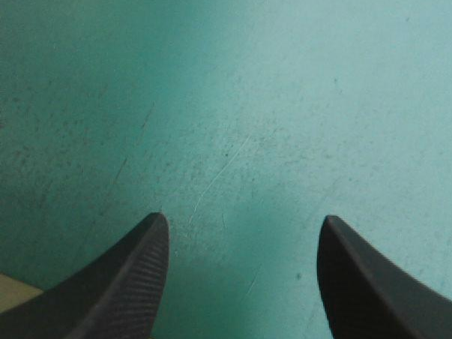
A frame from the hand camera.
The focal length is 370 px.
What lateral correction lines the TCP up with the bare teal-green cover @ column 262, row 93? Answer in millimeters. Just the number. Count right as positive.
19

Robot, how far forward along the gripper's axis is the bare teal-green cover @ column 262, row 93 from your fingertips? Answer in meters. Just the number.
0.217

